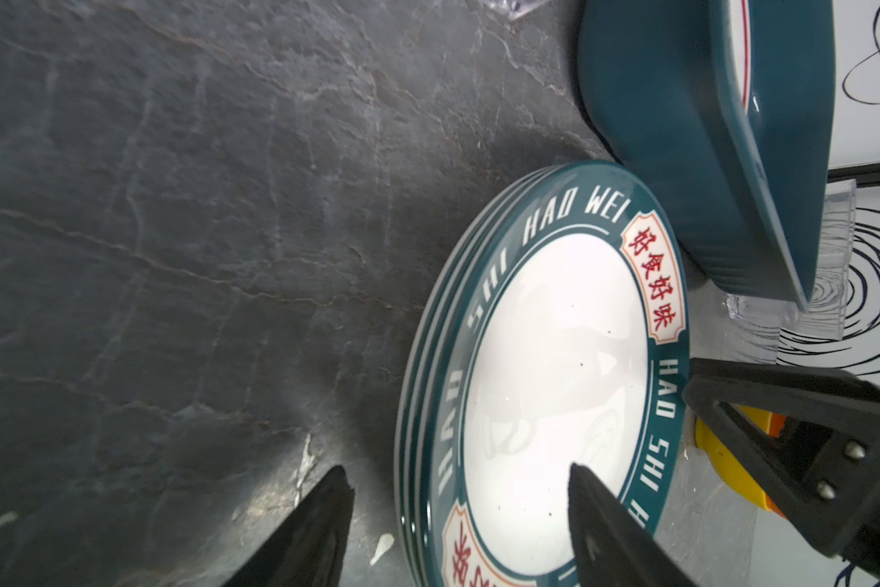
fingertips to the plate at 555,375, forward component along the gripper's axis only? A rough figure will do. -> around 7cm
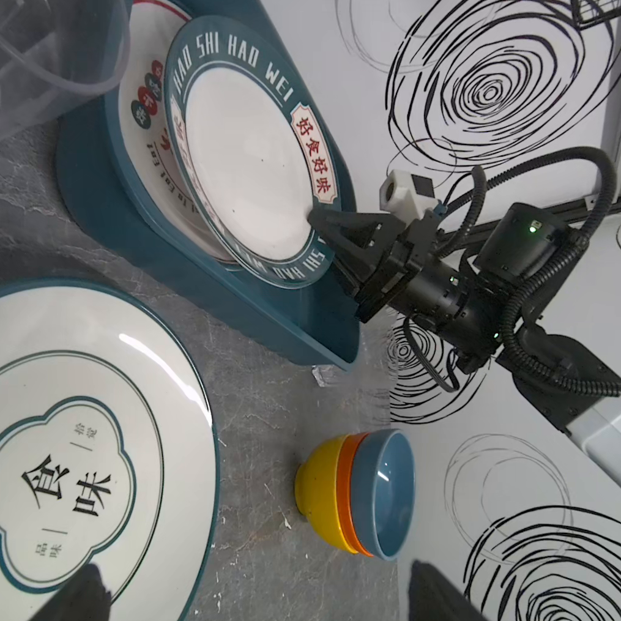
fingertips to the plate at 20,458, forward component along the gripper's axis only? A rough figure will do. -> around 9cm
